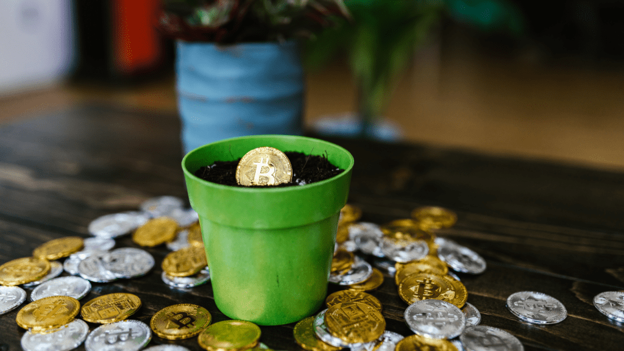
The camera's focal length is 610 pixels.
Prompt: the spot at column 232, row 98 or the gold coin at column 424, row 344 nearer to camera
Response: The gold coin at column 424, row 344 is nearer the lens.

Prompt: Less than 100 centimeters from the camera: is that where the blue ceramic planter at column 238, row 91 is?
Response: yes

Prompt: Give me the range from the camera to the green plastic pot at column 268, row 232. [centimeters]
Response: The camera is 37.7 centimeters from the green plastic pot at column 268, row 232.

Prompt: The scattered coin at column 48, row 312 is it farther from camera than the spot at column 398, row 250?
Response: no

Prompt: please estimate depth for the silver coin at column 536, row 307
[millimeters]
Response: Around 418 millimeters.

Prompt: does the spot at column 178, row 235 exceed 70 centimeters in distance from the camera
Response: no

